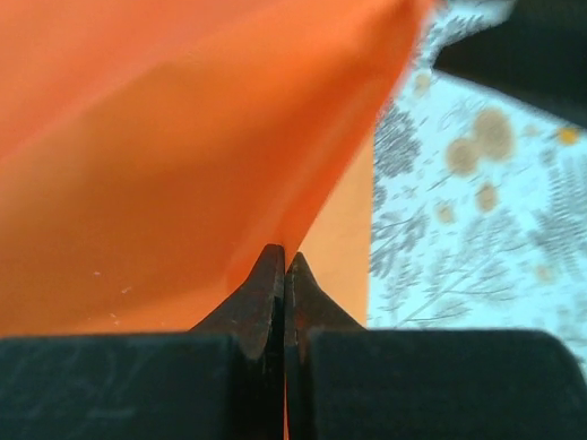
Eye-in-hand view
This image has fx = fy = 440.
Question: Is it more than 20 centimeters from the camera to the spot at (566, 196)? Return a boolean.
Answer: true

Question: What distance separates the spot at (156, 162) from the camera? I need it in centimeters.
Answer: 24.8 centimeters

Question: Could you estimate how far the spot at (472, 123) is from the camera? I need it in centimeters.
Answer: 36.1 centimeters

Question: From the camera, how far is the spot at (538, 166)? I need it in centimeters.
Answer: 38.4 centimeters

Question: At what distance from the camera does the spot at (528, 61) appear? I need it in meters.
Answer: 0.157 meters

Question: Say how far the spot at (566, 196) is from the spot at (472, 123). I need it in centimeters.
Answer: 11.4 centimeters

